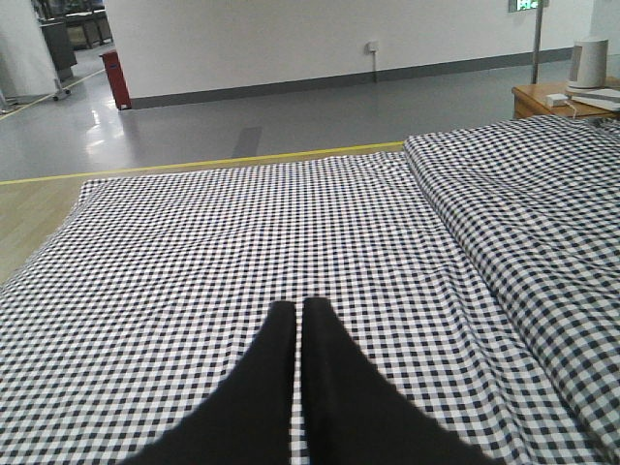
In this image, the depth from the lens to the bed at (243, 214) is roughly 122.0 centimeters.
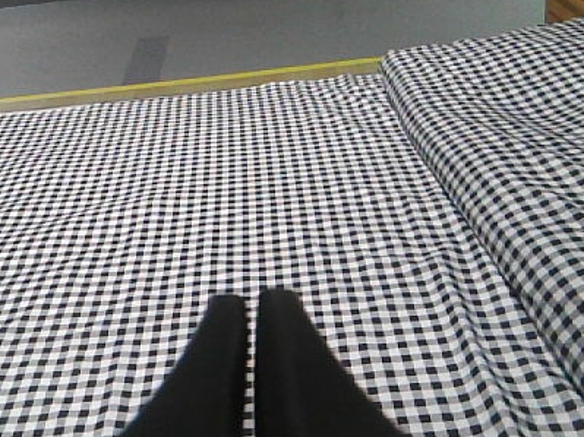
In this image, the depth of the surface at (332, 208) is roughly 102.8 centimeters.
